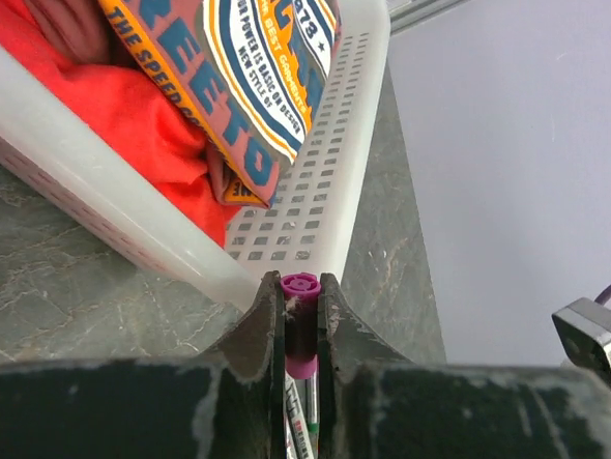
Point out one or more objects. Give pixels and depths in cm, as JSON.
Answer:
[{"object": "white perforated plastic basket", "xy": [315, 188], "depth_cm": 23.8}, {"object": "stubby purple plastic pen cap", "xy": [300, 287], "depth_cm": 12.3}]

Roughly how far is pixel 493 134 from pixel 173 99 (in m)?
0.62

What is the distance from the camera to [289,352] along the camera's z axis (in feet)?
0.41

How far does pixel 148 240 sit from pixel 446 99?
684 millimetres

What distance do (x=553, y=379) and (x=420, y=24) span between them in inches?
31.29

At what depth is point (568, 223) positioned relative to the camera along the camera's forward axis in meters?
0.61

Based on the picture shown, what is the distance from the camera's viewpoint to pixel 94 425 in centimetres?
3.1

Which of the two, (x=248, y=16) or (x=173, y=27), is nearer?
(x=173, y=27)

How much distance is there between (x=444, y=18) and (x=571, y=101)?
0.824 ft

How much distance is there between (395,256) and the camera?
56.1 centimetres

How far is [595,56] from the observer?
0.58 meters

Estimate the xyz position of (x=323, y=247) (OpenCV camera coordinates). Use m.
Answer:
(0.009, 0.009, 0.206)

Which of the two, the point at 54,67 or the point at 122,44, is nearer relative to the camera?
the point at 54,67

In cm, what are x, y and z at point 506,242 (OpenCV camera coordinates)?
(32.9, 2.2, 65.3)

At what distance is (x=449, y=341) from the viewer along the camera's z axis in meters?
0.71

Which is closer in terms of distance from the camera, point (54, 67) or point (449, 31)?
point (54, 67)

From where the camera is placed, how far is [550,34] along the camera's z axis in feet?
1.99

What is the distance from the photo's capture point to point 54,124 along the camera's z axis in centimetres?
9.8
